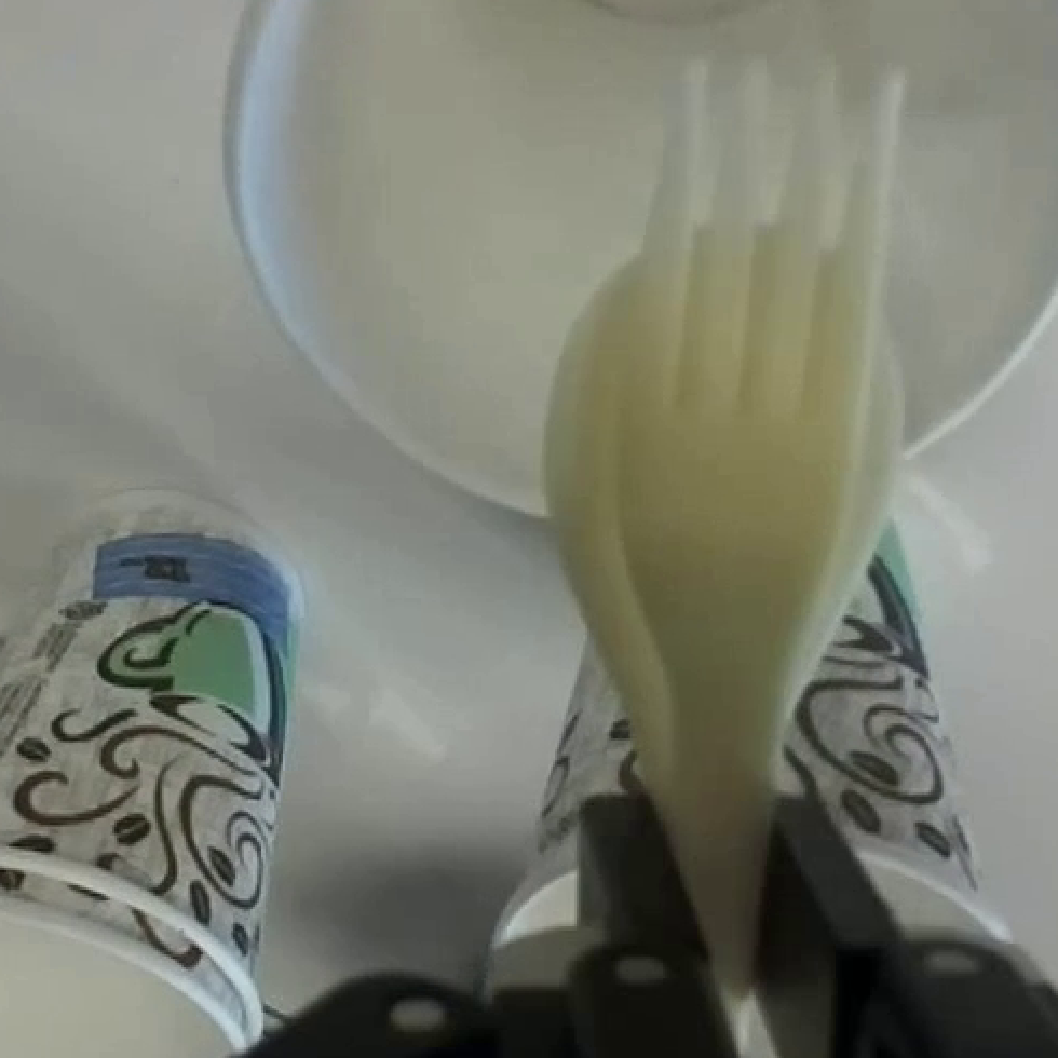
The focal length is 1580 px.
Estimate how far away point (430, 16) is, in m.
0.214
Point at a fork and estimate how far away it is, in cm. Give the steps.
Pixel: (724, 417)
Edges: (554, 527), (878, 538)
Apparent size = √((878 − 554)² + (538 − 527)²) = 324 px
Real size ≈ 3.6 cm
Distance = focal length × real size / apparent size = 1580 × 3.6 / 324 = 17.6 cm
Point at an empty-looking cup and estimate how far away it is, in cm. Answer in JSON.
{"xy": [22, 972], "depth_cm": 29.1}
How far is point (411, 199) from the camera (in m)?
0.199
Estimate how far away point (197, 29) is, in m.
0.273
